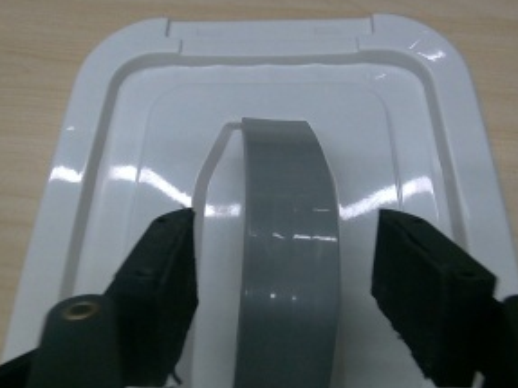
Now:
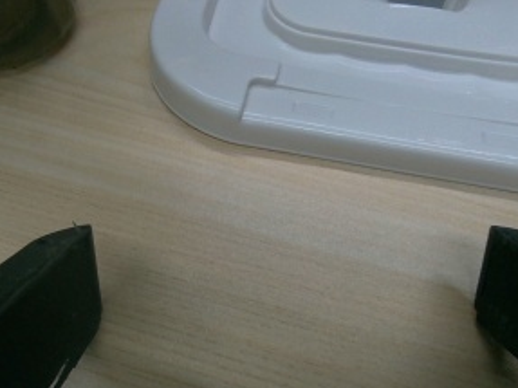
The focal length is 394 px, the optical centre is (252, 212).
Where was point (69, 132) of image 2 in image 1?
out of view
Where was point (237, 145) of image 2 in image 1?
out of view
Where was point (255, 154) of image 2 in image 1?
out of view
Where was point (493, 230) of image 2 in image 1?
on the gripper
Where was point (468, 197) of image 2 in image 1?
out of view
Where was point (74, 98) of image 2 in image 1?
out of view
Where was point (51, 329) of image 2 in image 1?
on the gripper
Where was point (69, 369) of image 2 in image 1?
on the gripper
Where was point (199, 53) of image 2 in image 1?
out of view
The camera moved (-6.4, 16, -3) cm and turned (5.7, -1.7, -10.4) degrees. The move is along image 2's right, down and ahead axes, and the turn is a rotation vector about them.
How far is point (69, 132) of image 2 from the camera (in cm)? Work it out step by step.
In image 1: out of view, so can't triangulate
Depth by eye ≈ 12.3 cm
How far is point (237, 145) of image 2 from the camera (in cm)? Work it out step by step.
In image 1: out of view, so can't triangulate
Depth by eye ≈ 12.0 cm
